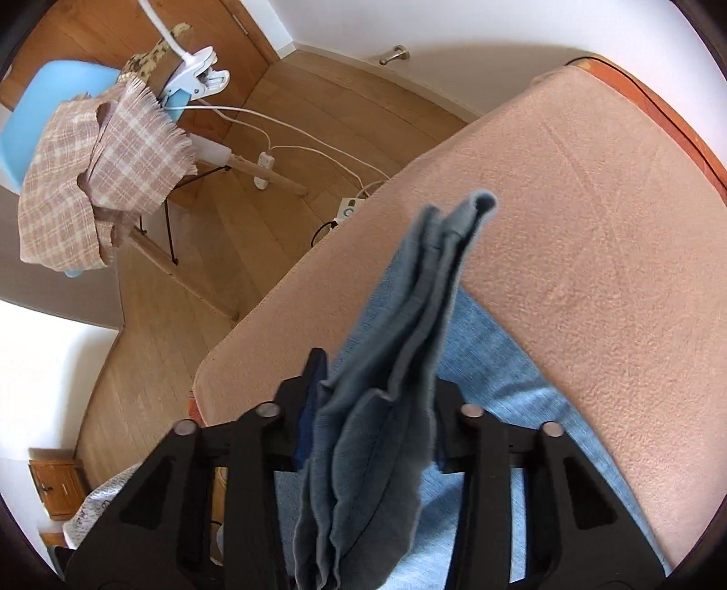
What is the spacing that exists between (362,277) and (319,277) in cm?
3.1

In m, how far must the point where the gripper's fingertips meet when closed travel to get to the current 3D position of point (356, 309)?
0.04

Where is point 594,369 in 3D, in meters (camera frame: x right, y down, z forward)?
(0.130, 0.048, 0.113)

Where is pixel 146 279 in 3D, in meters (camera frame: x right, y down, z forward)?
(-0.828, -0.021, 0.813)

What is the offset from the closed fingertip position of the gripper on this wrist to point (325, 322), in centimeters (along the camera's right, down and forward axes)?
(-2.7, -1.3, 4.4)

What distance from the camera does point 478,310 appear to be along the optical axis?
0.14m

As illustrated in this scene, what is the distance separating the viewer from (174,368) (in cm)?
66.7

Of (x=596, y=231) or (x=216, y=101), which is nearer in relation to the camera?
(x=596, y=231)

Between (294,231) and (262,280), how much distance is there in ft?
0.46

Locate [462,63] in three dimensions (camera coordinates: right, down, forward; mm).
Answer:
(203, -465, 421)

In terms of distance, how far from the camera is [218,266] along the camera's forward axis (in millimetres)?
691

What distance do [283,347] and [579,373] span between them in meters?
0.18

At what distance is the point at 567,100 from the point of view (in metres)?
0.16

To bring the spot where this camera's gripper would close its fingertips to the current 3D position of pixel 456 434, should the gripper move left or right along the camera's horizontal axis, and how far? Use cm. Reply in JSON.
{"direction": "right", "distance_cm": 2.5}

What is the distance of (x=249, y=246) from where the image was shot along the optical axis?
670 mm

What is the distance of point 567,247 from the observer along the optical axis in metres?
0.14

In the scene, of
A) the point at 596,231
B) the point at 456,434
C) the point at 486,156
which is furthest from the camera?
the point at 486,156

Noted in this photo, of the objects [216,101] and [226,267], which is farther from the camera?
[216,101]

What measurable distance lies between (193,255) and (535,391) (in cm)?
88.8

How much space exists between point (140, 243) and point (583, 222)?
61.0 cm

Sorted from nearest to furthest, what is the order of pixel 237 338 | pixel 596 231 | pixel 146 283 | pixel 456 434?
pixel 456 434 < pixel 596 231 < pixel 237 338 < pixel 146 283

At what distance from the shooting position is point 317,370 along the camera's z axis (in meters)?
0.10

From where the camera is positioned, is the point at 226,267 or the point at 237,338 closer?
the point at 237,338

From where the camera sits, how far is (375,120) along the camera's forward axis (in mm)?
657

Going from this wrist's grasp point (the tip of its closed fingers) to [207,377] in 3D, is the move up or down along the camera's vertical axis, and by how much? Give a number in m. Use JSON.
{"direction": "down", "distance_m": 0.041}

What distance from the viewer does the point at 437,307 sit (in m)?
0.11
